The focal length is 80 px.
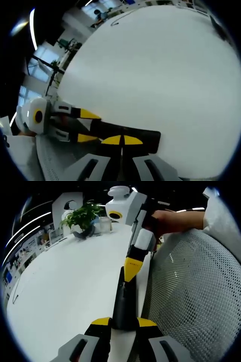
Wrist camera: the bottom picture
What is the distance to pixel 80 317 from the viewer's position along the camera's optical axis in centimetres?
12.3

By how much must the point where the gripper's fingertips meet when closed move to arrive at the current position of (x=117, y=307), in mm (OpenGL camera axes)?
(-10, -1, -5)

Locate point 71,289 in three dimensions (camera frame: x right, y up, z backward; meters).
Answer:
(-0.136, -0.032, -0.171)

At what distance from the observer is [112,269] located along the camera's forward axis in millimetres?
223

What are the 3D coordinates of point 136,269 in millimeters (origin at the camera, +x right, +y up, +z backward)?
(21, 12, -136)

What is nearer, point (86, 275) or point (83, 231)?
point (86, 275)

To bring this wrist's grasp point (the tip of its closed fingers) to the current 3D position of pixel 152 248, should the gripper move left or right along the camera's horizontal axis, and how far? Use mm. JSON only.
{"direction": "right", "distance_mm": 51}

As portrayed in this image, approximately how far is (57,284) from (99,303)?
0.165 m

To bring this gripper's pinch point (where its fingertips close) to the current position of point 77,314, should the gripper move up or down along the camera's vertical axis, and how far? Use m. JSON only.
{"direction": "down", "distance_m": 0.023}

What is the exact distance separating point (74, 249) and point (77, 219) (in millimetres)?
306

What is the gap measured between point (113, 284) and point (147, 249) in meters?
0.110

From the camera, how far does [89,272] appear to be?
0.710 ft

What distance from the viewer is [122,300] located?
0.135 metres

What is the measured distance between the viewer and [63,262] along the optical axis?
271 millimetres

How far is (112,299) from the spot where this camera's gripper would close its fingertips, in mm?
40

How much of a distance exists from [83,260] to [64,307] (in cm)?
18.7

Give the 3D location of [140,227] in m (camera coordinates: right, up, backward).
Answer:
(0.024, 0.076, -0.104)

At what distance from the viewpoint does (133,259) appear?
12.6cm

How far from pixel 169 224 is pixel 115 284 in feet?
0.600

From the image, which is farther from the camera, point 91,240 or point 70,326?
point 91,240

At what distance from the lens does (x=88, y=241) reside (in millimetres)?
425

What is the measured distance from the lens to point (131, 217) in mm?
131

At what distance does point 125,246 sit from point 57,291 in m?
0.318

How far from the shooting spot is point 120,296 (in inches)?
5.55

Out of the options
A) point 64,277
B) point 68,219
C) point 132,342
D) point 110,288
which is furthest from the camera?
point 68,219

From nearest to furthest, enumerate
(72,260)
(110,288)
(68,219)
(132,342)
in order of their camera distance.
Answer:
(132,342), (110,288), (72,260), (68,219)

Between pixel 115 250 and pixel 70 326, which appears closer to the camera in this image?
pixel 70 326
